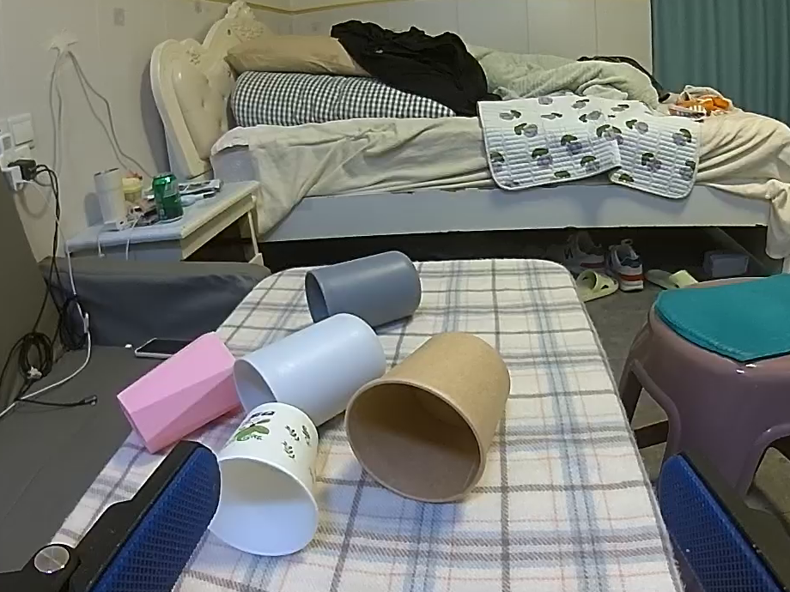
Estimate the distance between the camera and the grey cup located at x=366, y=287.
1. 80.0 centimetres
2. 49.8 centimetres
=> 2
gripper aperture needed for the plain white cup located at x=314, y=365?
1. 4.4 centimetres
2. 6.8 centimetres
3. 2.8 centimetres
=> 2
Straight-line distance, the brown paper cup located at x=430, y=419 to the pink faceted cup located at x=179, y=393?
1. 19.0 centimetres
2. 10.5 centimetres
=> 1
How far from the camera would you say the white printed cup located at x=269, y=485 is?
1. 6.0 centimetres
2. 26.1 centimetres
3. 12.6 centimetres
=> 2
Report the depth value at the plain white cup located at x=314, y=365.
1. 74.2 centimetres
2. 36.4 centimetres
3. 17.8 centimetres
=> 2
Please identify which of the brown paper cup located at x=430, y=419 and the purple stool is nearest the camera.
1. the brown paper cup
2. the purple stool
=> 1
